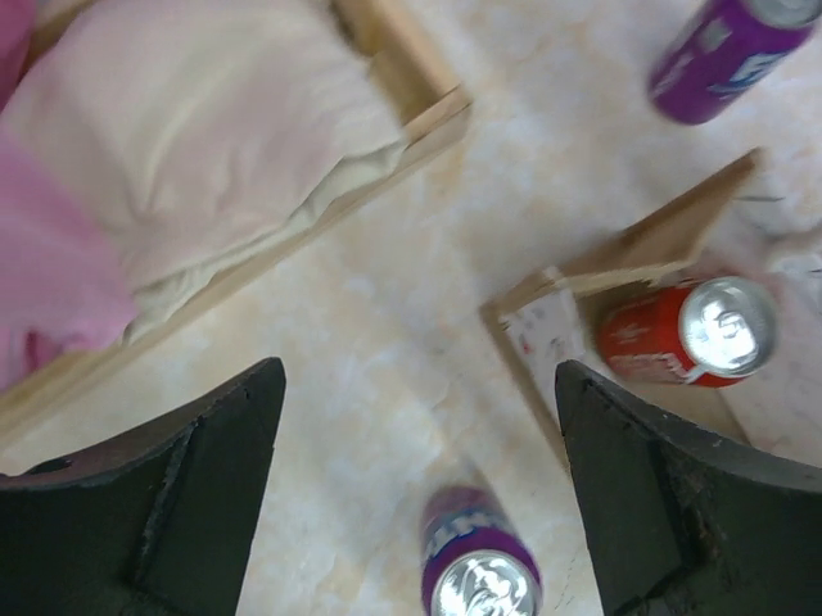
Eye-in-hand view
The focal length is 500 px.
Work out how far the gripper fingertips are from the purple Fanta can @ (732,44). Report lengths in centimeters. The fingertips are 31.4 cm from the purple Fanta can @ (732,44).
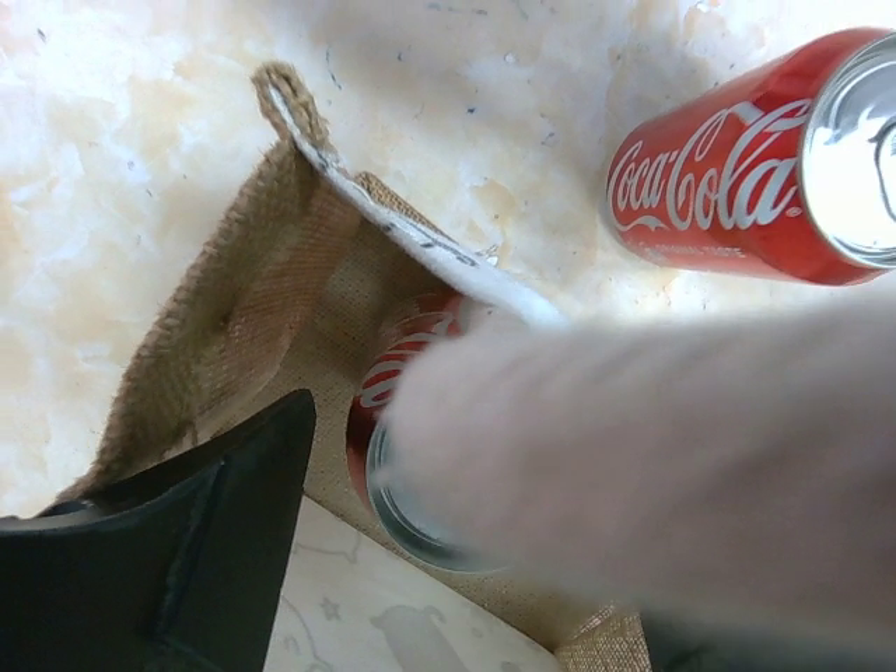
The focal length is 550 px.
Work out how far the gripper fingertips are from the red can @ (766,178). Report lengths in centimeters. The fingertips are 9.7 cm from the red can @ (766,178).
